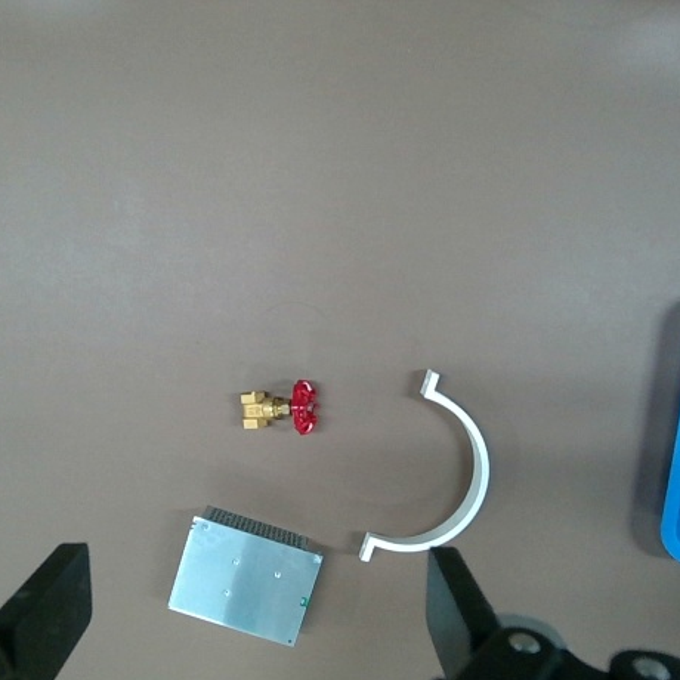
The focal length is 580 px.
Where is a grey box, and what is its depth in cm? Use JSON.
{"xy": [249, 572], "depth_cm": 55.1}
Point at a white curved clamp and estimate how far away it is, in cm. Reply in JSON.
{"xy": [464, 513], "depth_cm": 55.6}
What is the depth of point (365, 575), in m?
0.587
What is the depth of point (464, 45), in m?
0.546
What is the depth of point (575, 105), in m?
0.547
